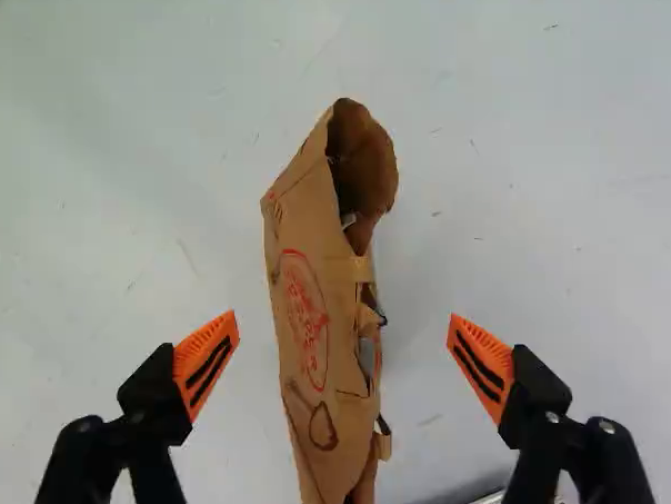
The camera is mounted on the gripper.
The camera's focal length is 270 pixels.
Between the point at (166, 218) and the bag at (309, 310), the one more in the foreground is the bag at (309, 310).
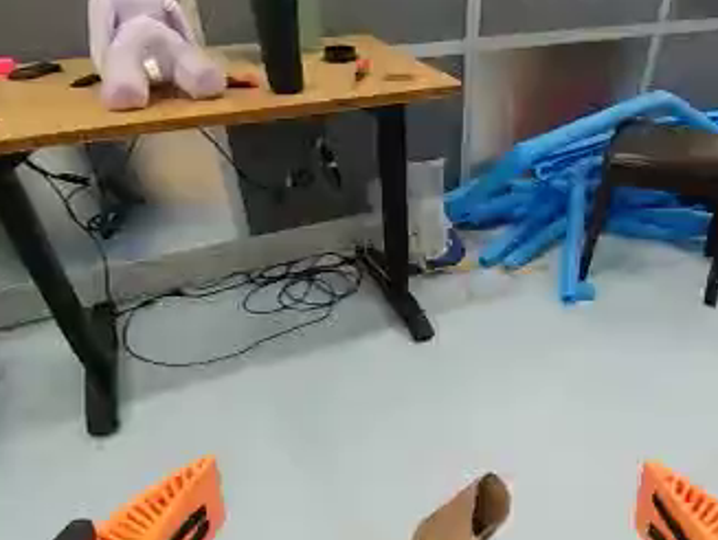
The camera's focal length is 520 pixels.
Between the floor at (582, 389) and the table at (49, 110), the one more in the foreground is the table.
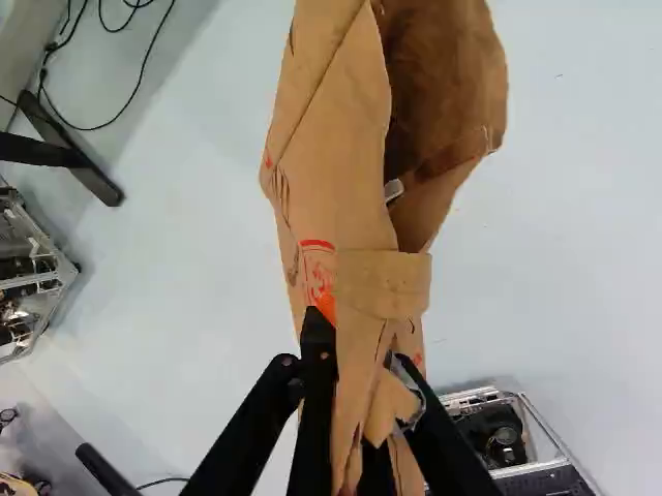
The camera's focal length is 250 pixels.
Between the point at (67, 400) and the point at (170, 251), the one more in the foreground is the point at (170, 251).
